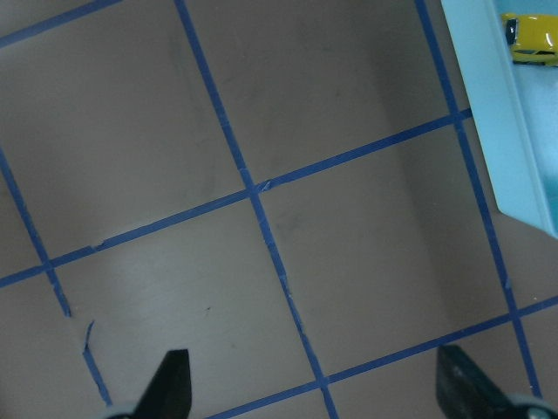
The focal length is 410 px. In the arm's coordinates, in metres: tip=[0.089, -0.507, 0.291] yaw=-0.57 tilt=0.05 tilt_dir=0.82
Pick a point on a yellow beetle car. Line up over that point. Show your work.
Yellow beetle car: pixel (532, 34)
Going straight down, the gripper lands at: (290, 245)
Gap right in the image ≈ 0.240 m
Gap up in the image ≈ 0.207 m
Image right, in the arm's axes = (cos(yaw), sin(yaw)) = (cos(-0.57), sin(-0.57)) = (0.842, -0.540)
Image up, in the arm's axes = (-sin(yaw), cos(yaw)) = (0.540, 0.842)
Move = gap right × image right + gap up × image up = 0.240 × (0.842, -0.540) + 0.207 × (0.540, 0.842) = (0.314, 0.045) m
New position = tip + move = (0.089, -0.507) + (0.314, 0.045) = (0.403, -0.462) m
Distance to move = √(0.314² + 0.045²) = 0.317 m
Lined up to begin with (within 0.02 m)? 0.317 ≥ 0.02, so no
